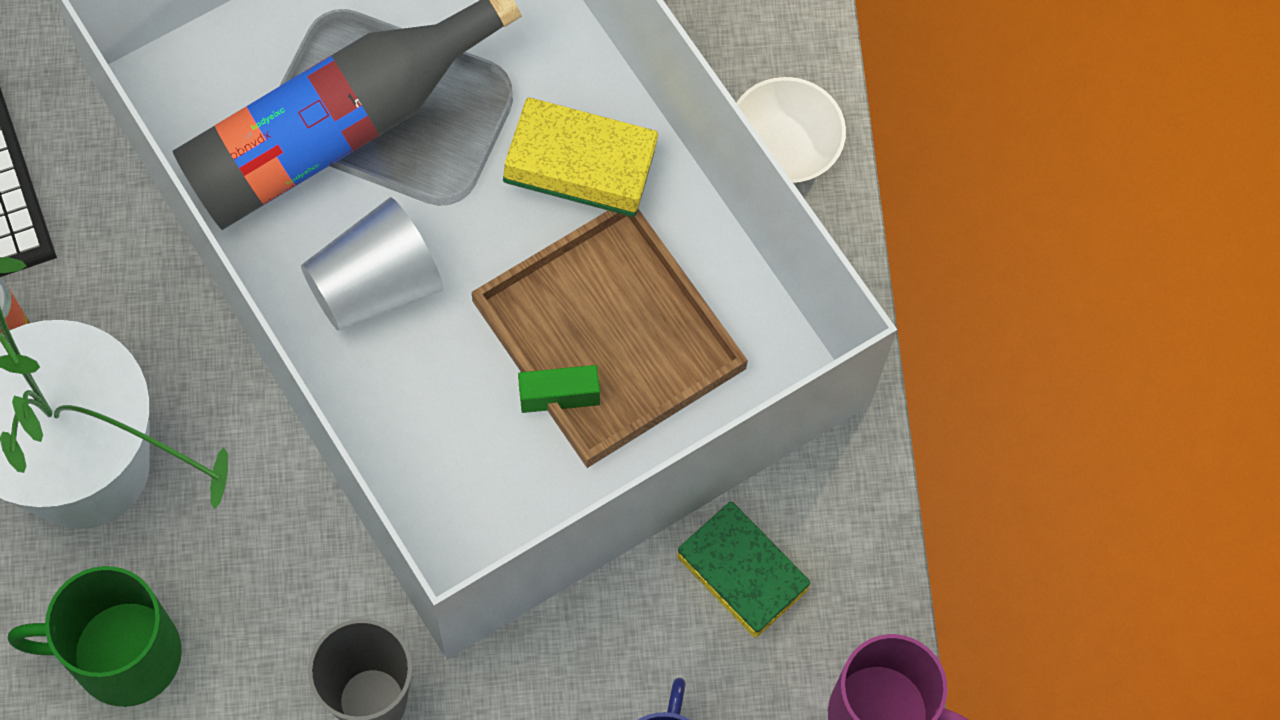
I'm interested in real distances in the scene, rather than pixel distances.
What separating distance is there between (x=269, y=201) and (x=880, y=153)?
1059 millimetres

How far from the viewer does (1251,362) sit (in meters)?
2.714

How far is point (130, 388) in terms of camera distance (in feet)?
5.783

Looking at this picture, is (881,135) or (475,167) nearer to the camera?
(475,167)

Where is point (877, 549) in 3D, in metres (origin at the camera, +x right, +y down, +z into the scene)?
(0.189, 0.151, 1.871)

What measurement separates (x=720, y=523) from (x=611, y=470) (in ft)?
0.333

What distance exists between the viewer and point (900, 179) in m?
2.784

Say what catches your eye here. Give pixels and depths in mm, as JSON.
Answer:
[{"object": "cup", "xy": [372, 268], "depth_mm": 1858}, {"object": "tray", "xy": [612, 326], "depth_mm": 1926}]

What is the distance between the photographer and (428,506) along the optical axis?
1.872 metres

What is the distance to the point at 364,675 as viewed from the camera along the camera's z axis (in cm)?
182.2

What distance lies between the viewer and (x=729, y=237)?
6.429 feet

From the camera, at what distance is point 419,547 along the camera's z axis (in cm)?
186.0

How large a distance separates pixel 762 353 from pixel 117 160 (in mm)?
565

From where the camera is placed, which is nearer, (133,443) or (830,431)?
(133,443)

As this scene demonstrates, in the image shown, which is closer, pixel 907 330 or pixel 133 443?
pixel 133 443

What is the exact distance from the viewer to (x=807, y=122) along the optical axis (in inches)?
78.61

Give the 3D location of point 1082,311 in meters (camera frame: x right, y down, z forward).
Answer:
(0.514, -0.056, 2.731)

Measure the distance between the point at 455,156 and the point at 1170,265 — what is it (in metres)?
1.101
